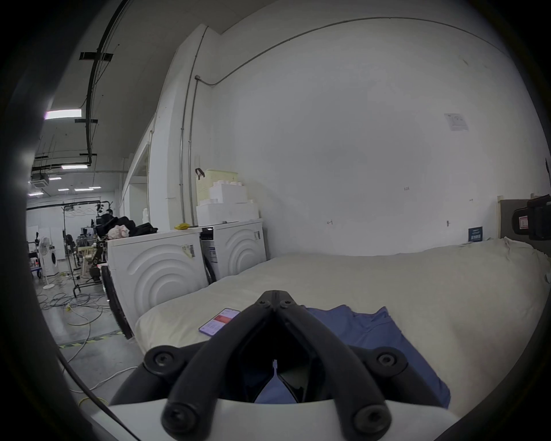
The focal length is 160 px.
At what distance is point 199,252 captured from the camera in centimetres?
90.6

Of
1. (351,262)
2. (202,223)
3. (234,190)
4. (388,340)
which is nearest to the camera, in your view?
(388,340)

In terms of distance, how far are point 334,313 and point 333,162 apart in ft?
3.698

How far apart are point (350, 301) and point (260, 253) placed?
0.994 m

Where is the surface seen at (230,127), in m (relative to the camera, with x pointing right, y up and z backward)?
(-0.578, 1.198, -1.805)

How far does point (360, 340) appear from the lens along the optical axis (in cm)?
31.9

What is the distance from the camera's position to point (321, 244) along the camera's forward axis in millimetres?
1334

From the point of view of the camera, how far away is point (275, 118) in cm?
145.8

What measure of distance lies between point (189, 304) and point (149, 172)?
2319mm

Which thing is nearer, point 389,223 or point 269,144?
point 389,223

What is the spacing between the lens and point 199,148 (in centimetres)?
186.9

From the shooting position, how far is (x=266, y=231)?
5.365 feet

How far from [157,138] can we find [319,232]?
250.3cm

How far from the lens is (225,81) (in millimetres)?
1831

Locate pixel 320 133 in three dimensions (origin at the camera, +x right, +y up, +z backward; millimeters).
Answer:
(386, 751, -1243)

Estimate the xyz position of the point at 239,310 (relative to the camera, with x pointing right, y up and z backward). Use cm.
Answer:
(-14.1, -34.3, -55.6)

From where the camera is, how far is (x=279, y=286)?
75.1cm

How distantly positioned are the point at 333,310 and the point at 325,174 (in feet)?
3.511

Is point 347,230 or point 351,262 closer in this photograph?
point 351,262

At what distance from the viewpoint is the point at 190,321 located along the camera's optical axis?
0.466m

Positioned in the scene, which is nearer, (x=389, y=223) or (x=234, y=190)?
(x=389, y=223)

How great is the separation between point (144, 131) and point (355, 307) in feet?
15.096

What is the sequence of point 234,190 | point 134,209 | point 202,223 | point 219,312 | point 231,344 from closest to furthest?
point 231,344 < point 219,312 < point 202,223 < point 234,190 < point 134,209
